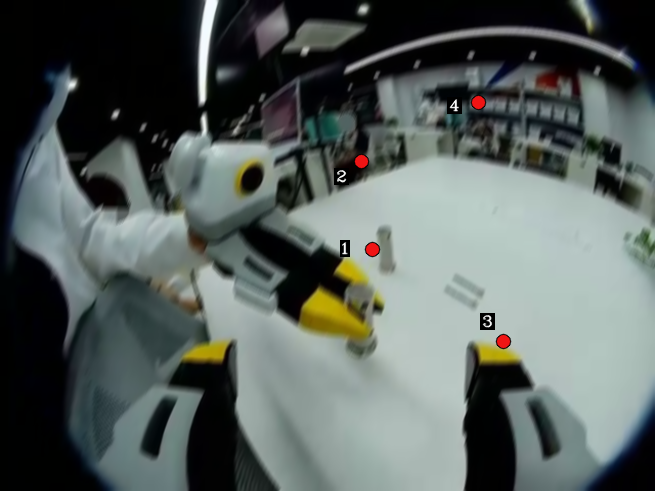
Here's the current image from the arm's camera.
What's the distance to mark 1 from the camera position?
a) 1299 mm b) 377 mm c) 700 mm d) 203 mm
b
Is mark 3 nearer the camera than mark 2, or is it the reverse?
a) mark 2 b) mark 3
b
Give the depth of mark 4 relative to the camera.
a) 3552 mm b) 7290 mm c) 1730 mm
a
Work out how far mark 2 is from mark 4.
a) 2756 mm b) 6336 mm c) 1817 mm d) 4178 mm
d
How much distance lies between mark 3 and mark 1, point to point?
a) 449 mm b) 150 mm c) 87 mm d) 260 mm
d
